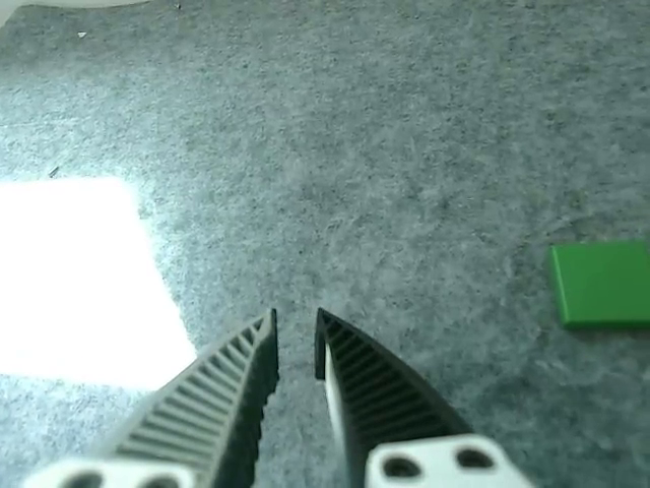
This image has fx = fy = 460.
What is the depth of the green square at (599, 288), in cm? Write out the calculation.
Actual span ≈ 3.3 cm
Endpoints: (599, 242), (600, 328)
Apparent span = sqrt((600 - 599)^2 + (328 - 242)^2) = 86 px
Depth = focal length * actual span / apparent span = 460 * 3.3 / 86 = 17.7 cm
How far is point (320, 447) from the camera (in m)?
0.173
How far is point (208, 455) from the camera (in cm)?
7.7
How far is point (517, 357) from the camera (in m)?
0.174
